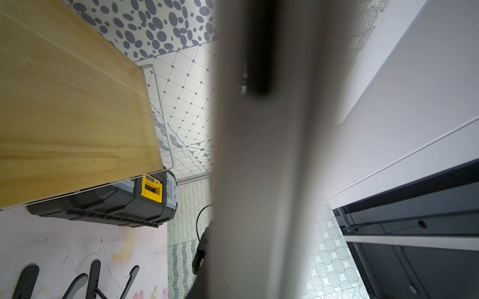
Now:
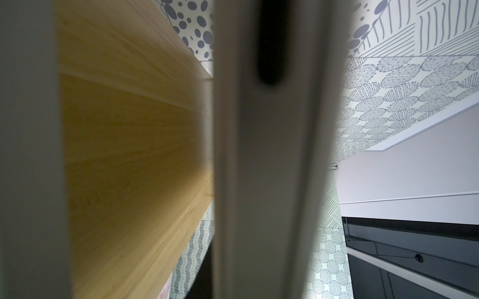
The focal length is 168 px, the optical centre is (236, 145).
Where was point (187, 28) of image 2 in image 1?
[109, 30]
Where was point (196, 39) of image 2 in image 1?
[120, 40]
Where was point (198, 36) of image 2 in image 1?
[121, 37]
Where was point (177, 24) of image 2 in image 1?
[98, 29]
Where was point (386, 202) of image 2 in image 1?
[372, 176]
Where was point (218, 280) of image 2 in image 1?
on the gripper
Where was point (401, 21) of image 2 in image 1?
out of view
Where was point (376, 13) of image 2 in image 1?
out of view
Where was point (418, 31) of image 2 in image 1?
out of view
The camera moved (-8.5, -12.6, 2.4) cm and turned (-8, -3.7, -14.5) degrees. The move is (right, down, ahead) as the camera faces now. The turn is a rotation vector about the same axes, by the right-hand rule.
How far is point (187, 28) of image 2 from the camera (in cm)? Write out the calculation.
In image 1: (109, 30)
Lens distortion: small, but non-square pixels can throw off triangulation
Estimated depth ≈ 29.2 cm
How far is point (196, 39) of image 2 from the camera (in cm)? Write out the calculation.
In image 1: (120, 40)
Lens distortion: small, but non-square pixels can throw off triangulation
Estimated depth ≈ 31.1 cm
